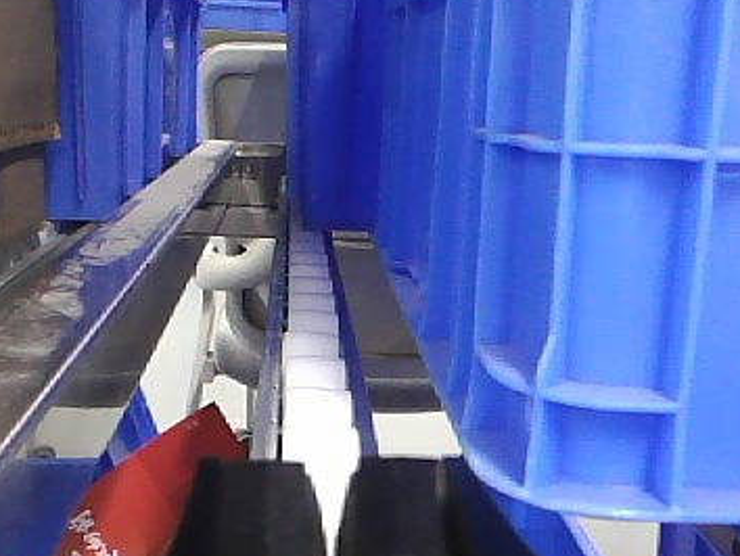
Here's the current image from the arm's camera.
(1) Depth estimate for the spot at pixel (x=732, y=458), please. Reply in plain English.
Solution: The depth at the spot at pixel (x=732, y=458) is 9.6 in.
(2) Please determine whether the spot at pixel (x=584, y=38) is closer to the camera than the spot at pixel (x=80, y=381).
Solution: yes
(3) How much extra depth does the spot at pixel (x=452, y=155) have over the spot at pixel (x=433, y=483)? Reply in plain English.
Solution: Along the optical axis, the spot at pixel (x=452, y=155) is offset behind the spot at pixel (x=433, y=483) by 8.7 in.
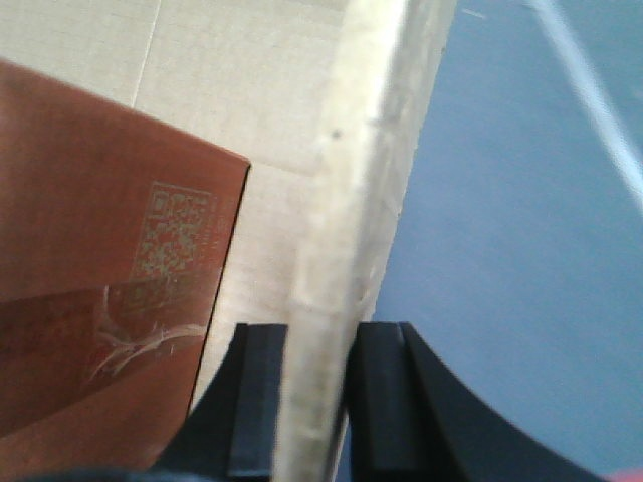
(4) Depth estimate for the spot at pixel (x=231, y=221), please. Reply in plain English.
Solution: The depth at the spot at pixel (x=231, y=221) is 10.2 in.
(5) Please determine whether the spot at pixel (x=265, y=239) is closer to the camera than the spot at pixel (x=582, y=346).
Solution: yes
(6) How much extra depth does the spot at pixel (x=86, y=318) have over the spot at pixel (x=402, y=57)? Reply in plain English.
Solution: Along the optical axis, the spot at pixel (x=86, y=318) is offset behind the spot at pixel (x=402, y=57) by 3.2 in.
